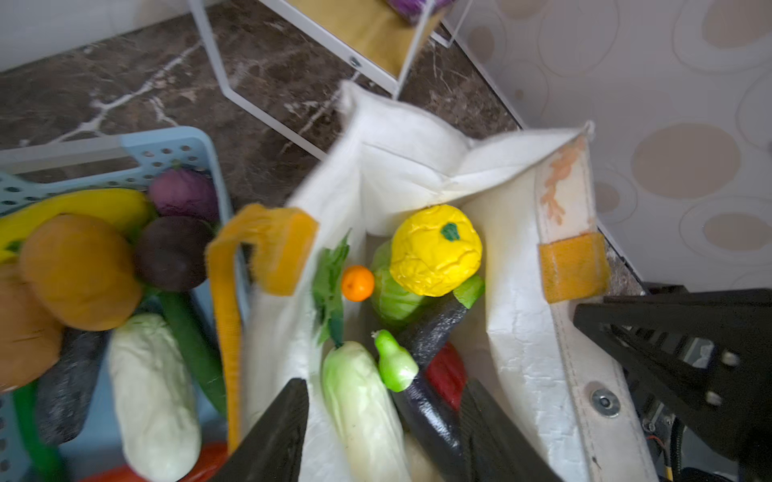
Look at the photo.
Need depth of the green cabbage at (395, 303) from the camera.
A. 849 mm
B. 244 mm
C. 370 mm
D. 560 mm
B. 244 mm
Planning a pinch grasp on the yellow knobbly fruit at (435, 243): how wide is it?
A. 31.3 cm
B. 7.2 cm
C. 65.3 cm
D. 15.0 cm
B. 7.2 cm
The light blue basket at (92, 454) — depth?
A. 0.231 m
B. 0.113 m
A. 0.231 m
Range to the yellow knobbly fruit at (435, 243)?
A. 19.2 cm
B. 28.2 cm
A. 19.2 cm
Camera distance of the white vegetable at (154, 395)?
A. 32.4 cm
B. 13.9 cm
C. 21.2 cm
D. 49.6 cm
C. 21.2 cm
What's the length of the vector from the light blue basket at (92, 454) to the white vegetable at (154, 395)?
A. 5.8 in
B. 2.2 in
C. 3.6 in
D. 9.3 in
C. 3.6 in
